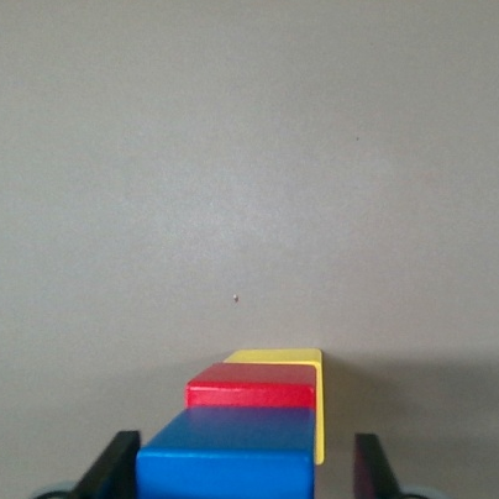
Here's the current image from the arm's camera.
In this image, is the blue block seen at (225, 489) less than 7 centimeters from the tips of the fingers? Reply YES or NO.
YES

